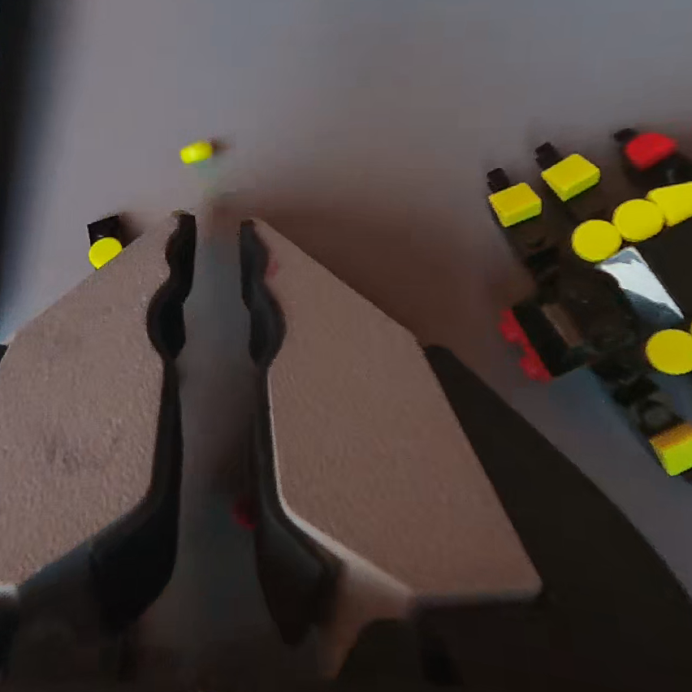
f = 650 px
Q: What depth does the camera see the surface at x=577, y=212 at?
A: 0.149 meters from the camera.
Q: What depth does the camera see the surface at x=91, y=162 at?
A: 0.154 meters from the camera.
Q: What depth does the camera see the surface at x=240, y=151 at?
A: 0.158 meters from the camera.
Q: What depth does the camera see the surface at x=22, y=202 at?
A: 0.151 meters from the camera.
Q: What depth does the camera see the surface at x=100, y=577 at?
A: 0.067 meters from the camera.
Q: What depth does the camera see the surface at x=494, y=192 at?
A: 0.156 meters from the camera.
